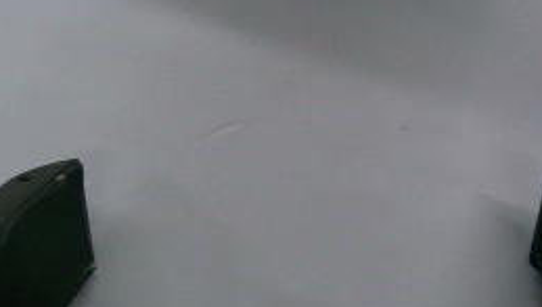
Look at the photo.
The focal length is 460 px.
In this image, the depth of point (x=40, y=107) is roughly 11.2 cm.
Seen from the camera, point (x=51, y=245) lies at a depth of 7.3 cm.
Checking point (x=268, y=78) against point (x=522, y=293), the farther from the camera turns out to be point (x=268, y=78).
